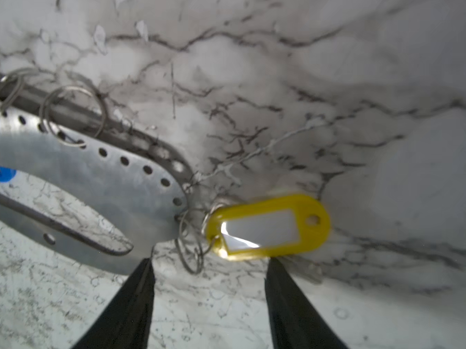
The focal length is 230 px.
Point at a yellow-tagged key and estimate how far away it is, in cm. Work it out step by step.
Position in the image: (284, 225)
Endpoints: (207, 238), (329, 218)
Apparent span = √((329 − 207)² + (238 − 218)²) = 124 px
Physical span ≈ 5.0 cm
Depth = focal length × physical span / apparent span = 230 × 5.0 / 124 = 9.3 cm
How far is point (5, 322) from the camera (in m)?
0.186
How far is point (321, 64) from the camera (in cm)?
7.2
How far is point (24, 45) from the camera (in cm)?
10.0
